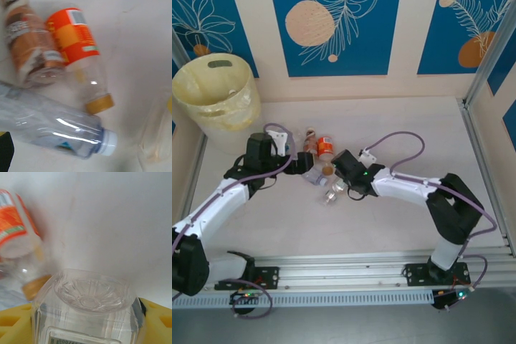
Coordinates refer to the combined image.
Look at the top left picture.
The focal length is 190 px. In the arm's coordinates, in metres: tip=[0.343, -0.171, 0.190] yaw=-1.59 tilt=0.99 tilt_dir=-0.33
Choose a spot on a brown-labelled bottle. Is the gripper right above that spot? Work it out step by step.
Brown-labelled bottle: at (28, 44)
Going straight down, the gripper lands at: (47, 157)
Error right in the picture ≈ -0.047 m
Error up in the picture ≈ 0.117 m
Picture right, in the arm's axes = (cos(yaw), sin(yaw)) = (cos(-1.59), sin(-1.59)) = (-0.019, -1.000)
Picture up, in the arm's axes = (-sin(yaw), cos(yaw)) = (1.000, -0.019)
Move = error right * picture right + error up * picture up = -0.047 * (-0.019, -1.000) + 0.117 * (1.000, -0.019) = (0.118, 0.045) m
Goal = tip + move = (0.343, -0.171) + (0.118, 0.045) = (0.461, -0.126) m
Distance to move = sqrt(0.118^2 + 0.045^2) = 0.126 m
Lined up (within 0.02 m)? 0.126 >= 0.02, so no
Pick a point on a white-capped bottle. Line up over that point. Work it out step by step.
White-capped bottle: at (30, 117)
Going straight down, the gripper lands at: (47, 157)
Error right in the picture ≈ -0.031 m
Error up in the picture ≈ 0.037 m
Picture right, in the arm's axes = (cos(yaw), sin(yaw)) = (cos(-1.59), sin(-1.59)) = (-0.019, -1.000)
Picture up, in the arm's axes = (-sin(yaw), cos(yaw)) = (1.000, -0.019)
Move = error right * picture right + error up * picture up = -0.031 * (-0.019, -1.000) + 0.037 * (1.000, -0.019) = (0.038, 0.030) m
Goal = tip + move = (0.343, -0.171) + (0.038, 0.030) = (0.381, -0.141) m
Distance to move = sqrt(0.038^2 + 0.030^2) = 0.048 m
Lined up before the move (within 0.02 m)? 0.048 >= 0.02, so no
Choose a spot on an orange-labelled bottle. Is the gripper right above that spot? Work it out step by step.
Orange-labelled bottle: at (74, 47)
Going straight down, the gripper lands at: (47, 157)
Error right in the picture ≈ 0.010 m
Error up in the picture ≈ 0.130 m
Picture right, in the arm's axes = (cos(yaw), sin(yaw)) = (cos(-1.59), sin(-1.59)) = (-0.019, -1.000)
Picture up, in the arm's axes = (-sin(yaw), cos(yaw)) = (1.000, -0.019)
Move = error right * picture right + error up * picture up = 0.010 * (-0.019, -1.000) + 0.130 * (1.000, -0.019) = (0.130, -0.012) m
Goal = tip + move = (0.343, -0.171) + (0.130, -0.012) = (0.473, -0.183) m
Distance to move = sqrt(0.130^2 + (-0.012)^2) = 0.131 m
Lined up (within 0.02 m)? 0.131 >= 0.02, so no
